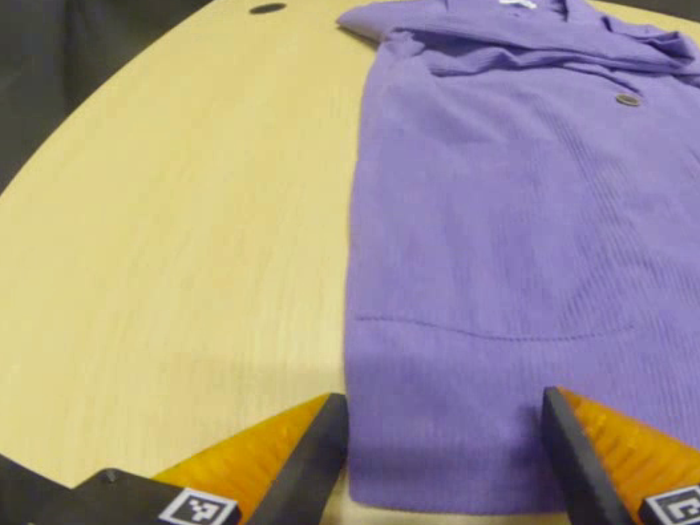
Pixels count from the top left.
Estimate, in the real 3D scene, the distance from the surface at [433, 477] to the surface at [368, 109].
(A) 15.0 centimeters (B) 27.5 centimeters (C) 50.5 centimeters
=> B
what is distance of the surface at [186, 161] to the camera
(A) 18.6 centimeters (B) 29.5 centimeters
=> B
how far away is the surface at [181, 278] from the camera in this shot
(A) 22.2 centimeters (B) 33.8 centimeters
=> A
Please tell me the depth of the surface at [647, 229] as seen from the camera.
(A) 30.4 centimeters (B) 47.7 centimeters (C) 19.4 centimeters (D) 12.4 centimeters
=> C
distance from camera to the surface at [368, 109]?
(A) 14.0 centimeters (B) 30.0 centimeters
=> B
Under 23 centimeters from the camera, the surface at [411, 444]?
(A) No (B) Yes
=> B
